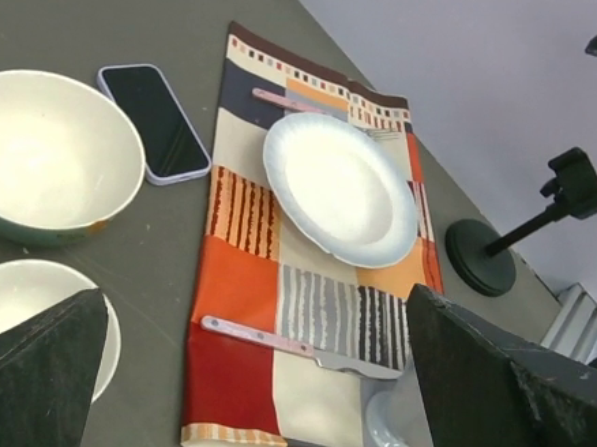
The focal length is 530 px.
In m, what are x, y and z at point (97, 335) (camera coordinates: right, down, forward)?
(-0.053, 0.030, 0.136)

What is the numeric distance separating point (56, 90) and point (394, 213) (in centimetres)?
39.3

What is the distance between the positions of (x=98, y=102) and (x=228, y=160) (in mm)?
170

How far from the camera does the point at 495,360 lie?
0.096 meters

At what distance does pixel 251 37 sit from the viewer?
73.9 cm

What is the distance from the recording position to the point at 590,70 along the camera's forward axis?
0.719 m

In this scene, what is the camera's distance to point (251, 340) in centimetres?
48.4

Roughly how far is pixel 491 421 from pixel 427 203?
2.158 feet

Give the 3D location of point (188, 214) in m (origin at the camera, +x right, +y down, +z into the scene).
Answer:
(-0.111, -0.009, 0.529)

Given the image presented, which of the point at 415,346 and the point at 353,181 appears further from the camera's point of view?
the point at 353,181

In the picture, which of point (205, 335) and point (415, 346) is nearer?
point (415, 346)

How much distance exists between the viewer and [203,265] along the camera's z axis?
19.64 inches

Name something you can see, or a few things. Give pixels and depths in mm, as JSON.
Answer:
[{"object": "knife", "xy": [278, 345], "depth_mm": 498}]

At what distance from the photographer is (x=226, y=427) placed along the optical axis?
0.411m

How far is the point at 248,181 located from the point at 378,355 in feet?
0.754

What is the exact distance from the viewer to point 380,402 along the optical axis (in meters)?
0.521

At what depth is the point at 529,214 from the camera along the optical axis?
83.6 cm

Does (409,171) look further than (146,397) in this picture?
Yes
